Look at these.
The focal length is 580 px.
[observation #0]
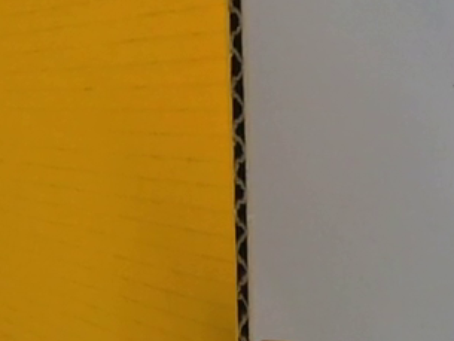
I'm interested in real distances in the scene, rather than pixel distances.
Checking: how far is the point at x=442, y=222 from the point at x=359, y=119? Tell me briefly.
I'd say 5.7 cm.
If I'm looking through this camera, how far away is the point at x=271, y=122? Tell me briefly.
I'd say 24.4 cm.
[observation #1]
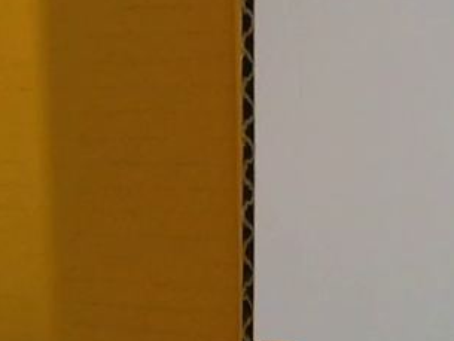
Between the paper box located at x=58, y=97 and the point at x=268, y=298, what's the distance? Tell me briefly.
~33.4 cm
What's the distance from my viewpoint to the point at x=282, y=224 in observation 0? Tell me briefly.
Somewhere near 23.7 cm.
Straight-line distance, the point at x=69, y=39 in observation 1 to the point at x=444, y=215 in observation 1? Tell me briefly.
It comes to 32.9 cm.
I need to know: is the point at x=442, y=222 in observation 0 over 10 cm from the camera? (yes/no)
yes
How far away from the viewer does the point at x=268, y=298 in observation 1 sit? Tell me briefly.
43.7 cm from the camera.
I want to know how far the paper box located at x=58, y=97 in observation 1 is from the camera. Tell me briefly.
13.0 cm, roughly.
